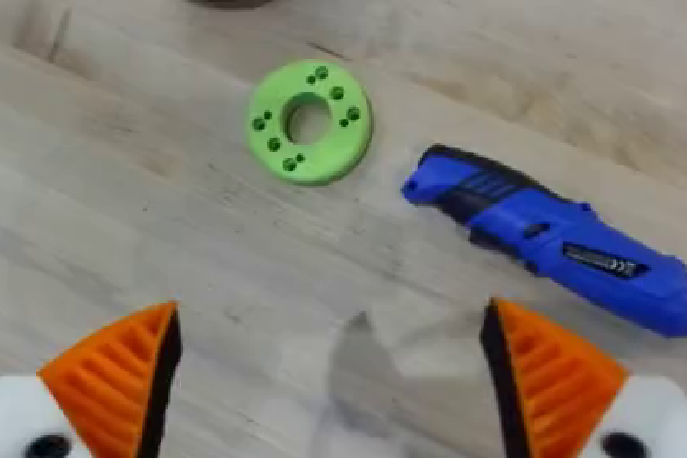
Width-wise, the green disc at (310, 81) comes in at 3.5 in.
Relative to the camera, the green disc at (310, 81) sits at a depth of 17.1 in.
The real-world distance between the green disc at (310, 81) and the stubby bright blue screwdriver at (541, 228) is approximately 7.5 in.
